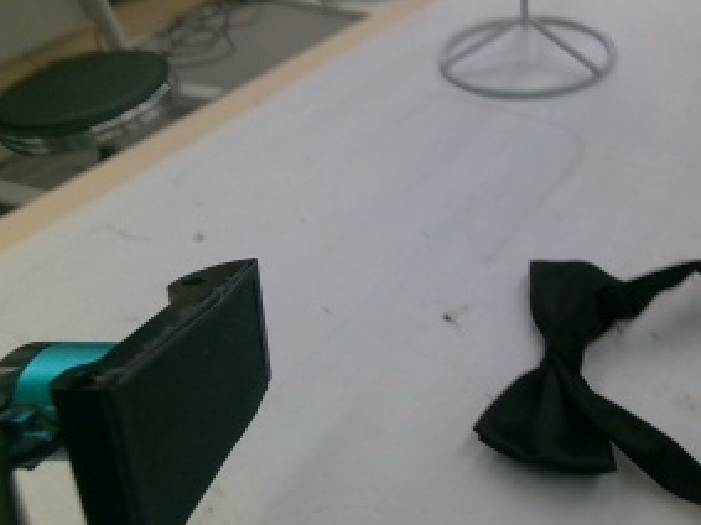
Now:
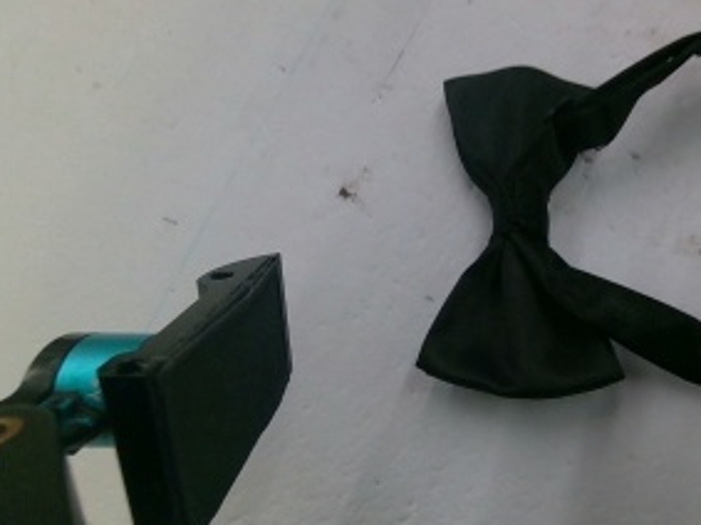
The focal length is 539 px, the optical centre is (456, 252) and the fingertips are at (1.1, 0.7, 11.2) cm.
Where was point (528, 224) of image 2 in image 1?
[568, 355]
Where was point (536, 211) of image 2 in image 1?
[575, 349]
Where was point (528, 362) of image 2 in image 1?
[550, 442]
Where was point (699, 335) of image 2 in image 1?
[684, 458]
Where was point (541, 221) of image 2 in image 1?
[577, 357]
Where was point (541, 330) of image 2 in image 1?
[563, 424]
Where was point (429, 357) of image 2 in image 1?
[481, 426]
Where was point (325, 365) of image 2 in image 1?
[406, 423]
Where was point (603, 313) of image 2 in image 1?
[611, 425]
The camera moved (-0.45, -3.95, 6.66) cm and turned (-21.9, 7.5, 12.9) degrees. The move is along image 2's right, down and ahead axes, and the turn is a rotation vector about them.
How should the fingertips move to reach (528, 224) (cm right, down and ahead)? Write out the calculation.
Match in image 1: (568, 355)
Lens distortion: small
Without the rotation = (568, 355) rotated by (21.9, -7.5, -12.9) degrees = (493, 128)
Shift in y = 128 - 224 = -96 px
Pixels from centre = 128 - 252 = -124 px
Depth = (focal length × move down - pixels from centre × move ahead) / shift = (539 × (-3.95) - (-124) × 6.66) / (-96) = (-2129.05 - (-825.84)) / (-96) = -1303.21 / (-96) = 13.6 cm
Right of the camera = (x - centre x) × depth / focal length = (528 - 456) × 13.6 / 539 = 1.8 cm
Down from the camera = (y - centre y) × depth / focal length = (224 - 252) × 13.6 / 539 = -0.7 cm
Offset = (right, down, depth) - fingertips = (1.8, -0.7, 13.6) - (1.1, 0.7, 11.2) = (0.7, -1.4, 2.4) cm
Between the fingers? no
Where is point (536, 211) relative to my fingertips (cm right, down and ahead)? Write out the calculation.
Match in image 1: (575, 349)
Lens distortion: small
Without the rotation = (575, 349) rotated by (21.9, -7.5, -12.9) degrees = (499, 121)
Shift in y = 121 - 211 = -90 px
Pixels from centre = 121 - 252 = -131 px
Depth = (focal length × move down - pixels from centre × move ahead) / shift = (539 × (-3.95) - (-131) × 6.66) / (-90) = (-2129.05 - (-872.46)) / (-90) = -1256.59 / (-90) = 14.0 cm
Right of the camera = (x - centre x) × depth / focal length = (536 - 456) × 14.0 / 539 = 2.1 cm
Down from the camera = (y - centre y) × depth / focal length = (211 - 252) × 14.0 / 539 = -1.1 cm
Offset = (right, down, depth) - fingertips = (2.1, -1.1, 14.0) - (1.1, 0.7, 11.2) = (1.0, -1.8, 2.8) cm
Between the fingers? no
